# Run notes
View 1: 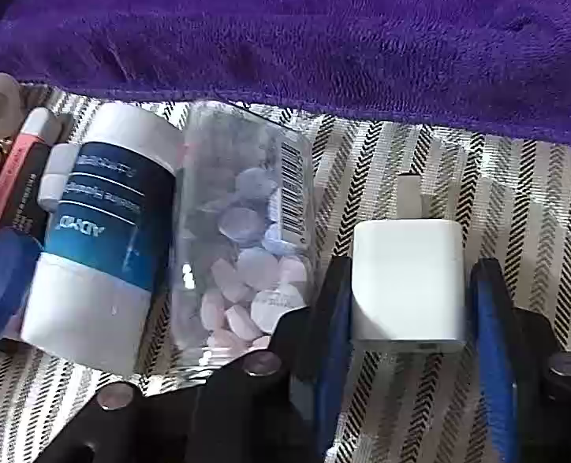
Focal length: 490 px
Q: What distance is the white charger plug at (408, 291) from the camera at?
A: The camera is 10.2 cm from the white charger plug at (408, 291).
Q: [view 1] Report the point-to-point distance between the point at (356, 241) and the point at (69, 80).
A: About 14.7 cm.
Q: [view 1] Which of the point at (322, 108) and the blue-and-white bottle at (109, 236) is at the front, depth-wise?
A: Going with the blue-and-white bottle at (109, 236).
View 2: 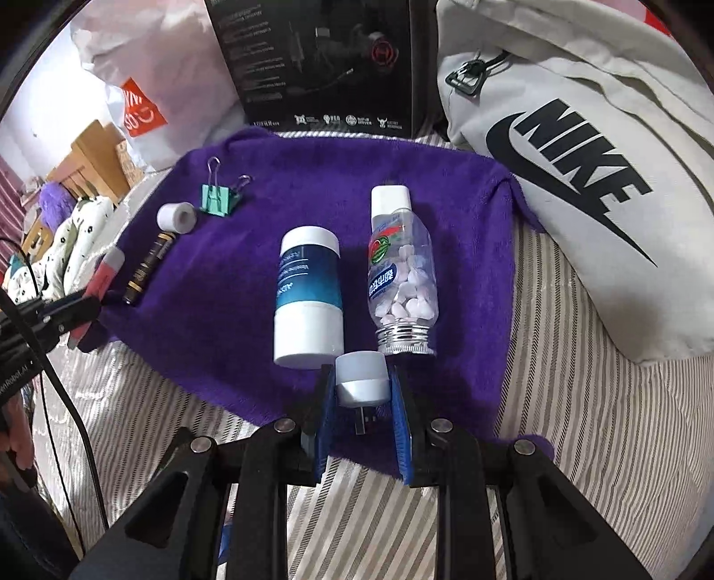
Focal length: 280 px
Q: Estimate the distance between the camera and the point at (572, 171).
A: Depth: 11.4 cm.
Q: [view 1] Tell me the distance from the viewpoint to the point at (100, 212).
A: Depth: 12.8 cm.
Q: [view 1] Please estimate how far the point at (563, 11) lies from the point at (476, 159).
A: My estimate is 5.1 cm.
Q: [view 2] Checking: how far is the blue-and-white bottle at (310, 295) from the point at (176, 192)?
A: Roughly 23.3 cm in a straight line.
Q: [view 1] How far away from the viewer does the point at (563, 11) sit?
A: The camera is 9.5 cm from the point at (563, 11).
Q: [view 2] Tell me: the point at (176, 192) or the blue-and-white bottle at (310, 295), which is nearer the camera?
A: The blue-and-white bottle at (310, 295) is nearer.
